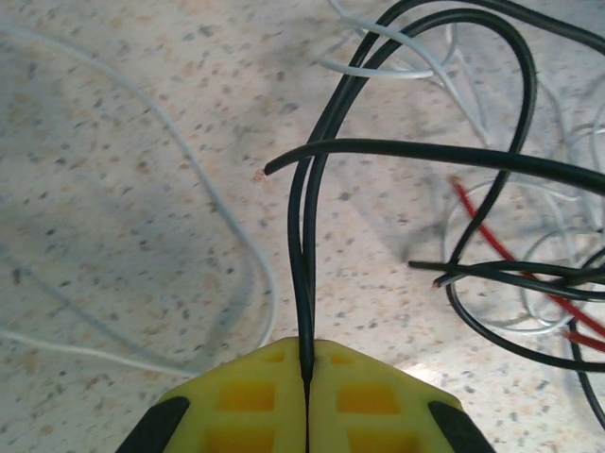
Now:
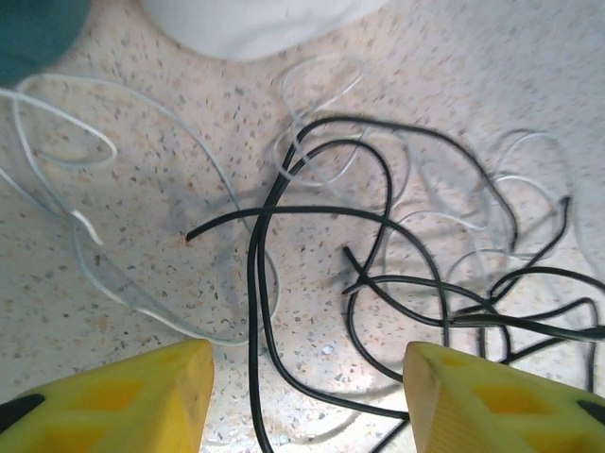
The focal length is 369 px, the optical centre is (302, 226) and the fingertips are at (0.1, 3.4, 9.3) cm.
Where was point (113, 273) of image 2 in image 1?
[39, 292]
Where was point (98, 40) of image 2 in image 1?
out of view
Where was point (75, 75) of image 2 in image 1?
out of view
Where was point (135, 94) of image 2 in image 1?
[53, 43]
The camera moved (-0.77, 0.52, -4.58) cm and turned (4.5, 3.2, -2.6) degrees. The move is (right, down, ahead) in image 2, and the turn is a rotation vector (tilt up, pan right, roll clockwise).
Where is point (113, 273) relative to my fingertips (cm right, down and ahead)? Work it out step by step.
Match in image 1: (39, 292)
Lens distortion: small
With the camera's turn undone = (39, 292) rotated by (-4.5, -3.2, 2.6) degrees = (-2, 313)
Shift in x = -2 − 113 = -115 px
Pixels from centre = -2 − 302 = -304 px
Depth = (focal length × move right − pixels from centre × move ahead) ÷ shift = (369 × (-0.77) − (-304) × (-4.58)) ÷ (-115) = (-284.13 − 1392.32) ÷ (-115) = -1676.45 ÷ (-115) = 14.6 cm
Right of the camera = (x − centre x) × depth ÷ focal length = (113 − 302) × 14.6 ÷ 369 = -7.5 cm
Down from the camera = (y − centre y) × depth ÷ focal length = (273 − 226) × 14.6 ÷ 369 = 1.9 cm
From the fingertips = (right, down, depth) − fingertips = (-7.5, 1.9, 14.6) − (0.1, 3.4, 9.3) = (-7.6, -1.5, 5.3) cm
Between the fingers? no
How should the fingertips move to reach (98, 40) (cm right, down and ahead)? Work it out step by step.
Match in image 1: out of view, so can't triangulate
Estimated depth ≈ 15.7 cm
Right of the camera = (x − centre x) × depth ÷ focal length = (98 − 302) × 15.7 ÷ 369 = -8.7 cm
Down from the camera = (y − centre y) × depth ÷ focal length = (40 − 226) × 15.7 ÷ 369 = -7.9 cm
From the fingertips = (right, down, depth) − fingertips = (-8.7, -7.9, 15.7) − (0.1, 3.4, 9.3) = (-8.8, -11.3, 6.4) cm
Between the fingers? no
